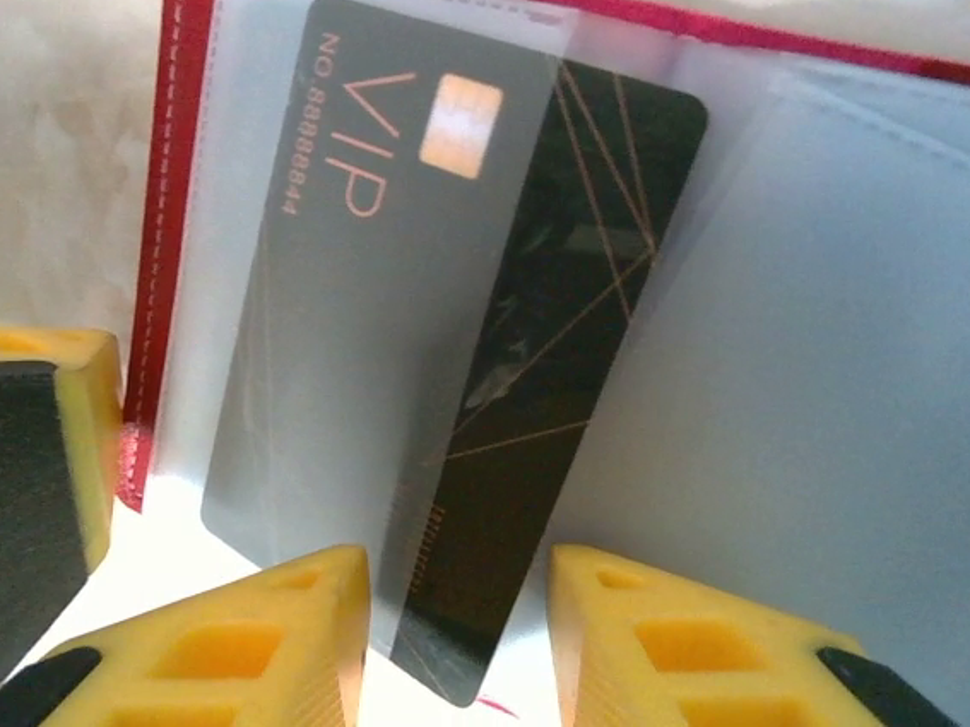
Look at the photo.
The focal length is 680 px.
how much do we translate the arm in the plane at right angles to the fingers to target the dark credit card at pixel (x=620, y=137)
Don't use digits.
nineteen millimetres right, then fifty-eight millimetres up

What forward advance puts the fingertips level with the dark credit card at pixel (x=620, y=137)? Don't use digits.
twelve millimetres

